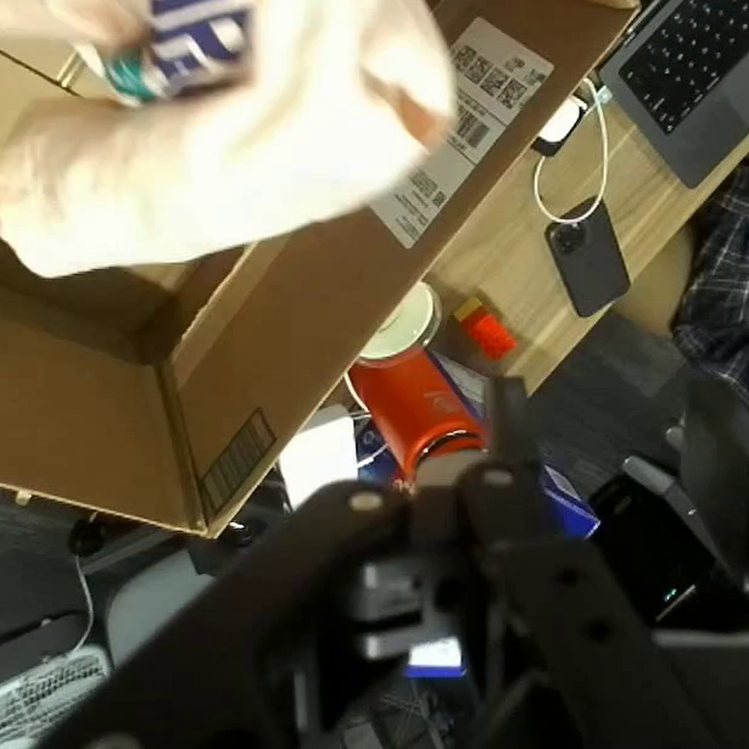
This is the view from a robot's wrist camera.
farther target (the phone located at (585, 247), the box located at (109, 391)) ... phone
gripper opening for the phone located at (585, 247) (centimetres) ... 7.6
